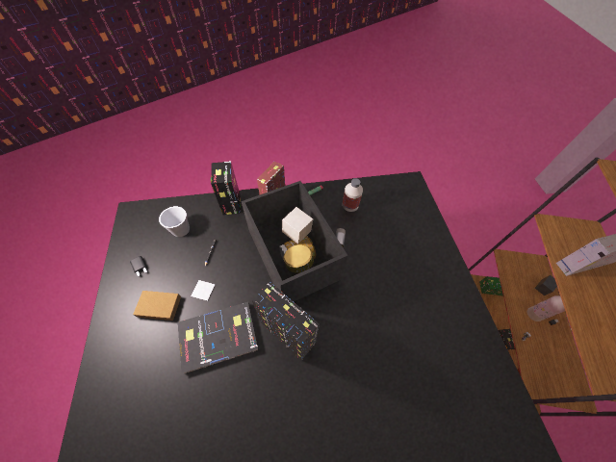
[INFO] range to the box @ (296, 225): 85.7 centimeters
[INFO] Distance (the tile @ (202, 290), the box @ (296, 225)): 36.0 centimeters
[INFO] the bottle @ (352, 195) distance from viewpoint: 101.1 centimeters
